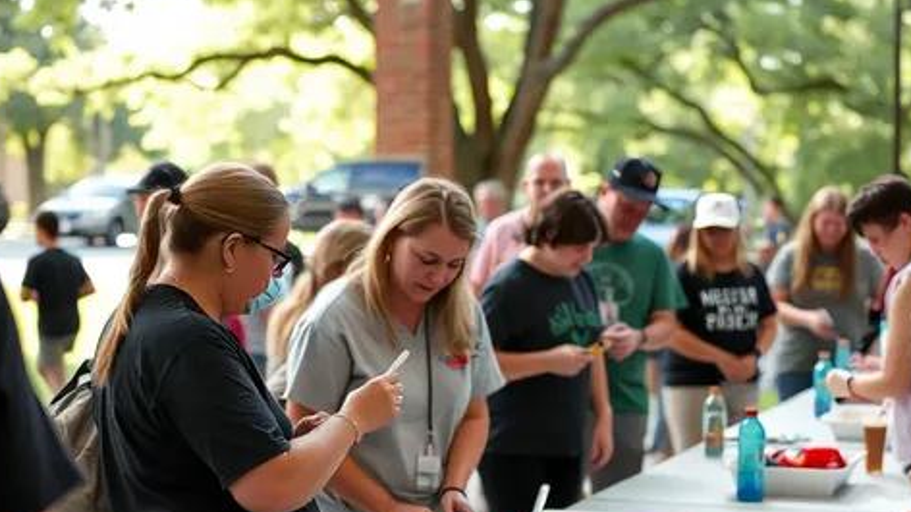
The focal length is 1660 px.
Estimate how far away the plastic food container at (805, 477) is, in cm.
468.4
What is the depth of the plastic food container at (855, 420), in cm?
582.4
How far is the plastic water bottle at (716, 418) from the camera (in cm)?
554.3
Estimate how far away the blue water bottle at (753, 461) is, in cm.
460.2
